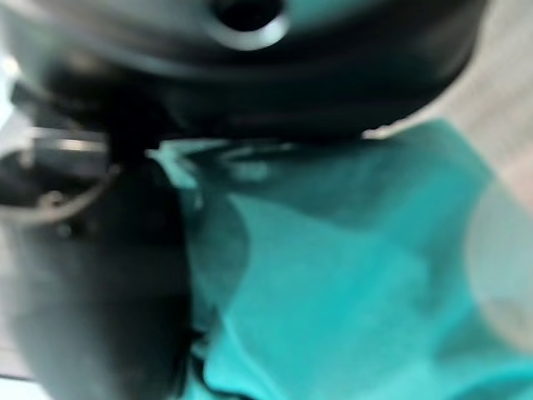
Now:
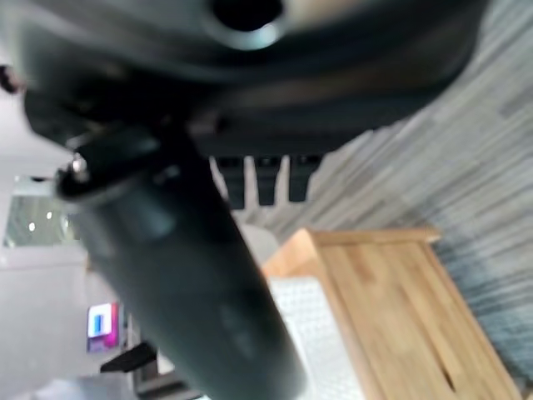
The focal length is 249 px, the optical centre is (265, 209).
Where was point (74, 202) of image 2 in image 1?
moved
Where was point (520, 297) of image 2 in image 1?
out of view
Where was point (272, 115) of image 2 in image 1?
on the gripper
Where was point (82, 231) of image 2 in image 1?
moved
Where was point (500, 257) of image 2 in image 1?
out of view
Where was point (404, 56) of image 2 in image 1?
on the gripper
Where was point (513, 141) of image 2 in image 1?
out of view
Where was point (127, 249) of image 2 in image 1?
moved
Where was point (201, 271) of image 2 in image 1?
moved
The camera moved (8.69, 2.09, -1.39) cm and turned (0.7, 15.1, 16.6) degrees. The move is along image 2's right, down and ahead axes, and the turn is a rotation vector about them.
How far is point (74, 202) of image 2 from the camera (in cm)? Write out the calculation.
Match in image 1: it moved, so can't triangulate
Depth by eye: about 6.1 cm
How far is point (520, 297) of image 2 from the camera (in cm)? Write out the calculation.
Match in image 1: out of view, so can't triangulate
Depth by eye: about 55.6 cm
